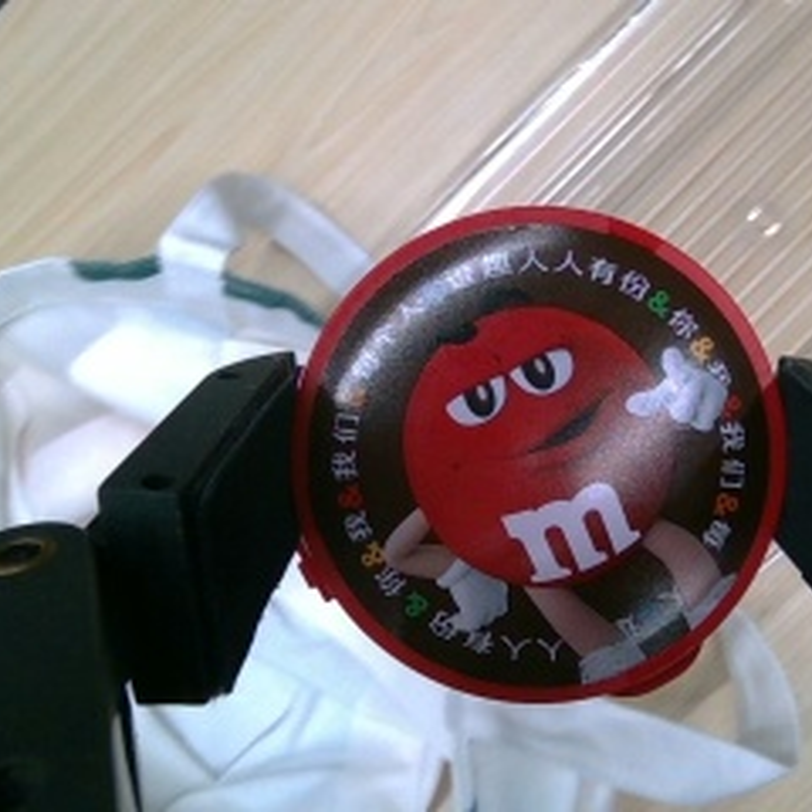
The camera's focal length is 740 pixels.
[request] What is the depth value of the white tote bag? [inches]
[reply] approximately 12.5 inches
[request] How wide is the red round tin where the fingers would close on it? [inches]
[reply] approximately 2.3 inches
[request] the depth at the red round tin? [inches]
[reply] approximately 3.4 inches
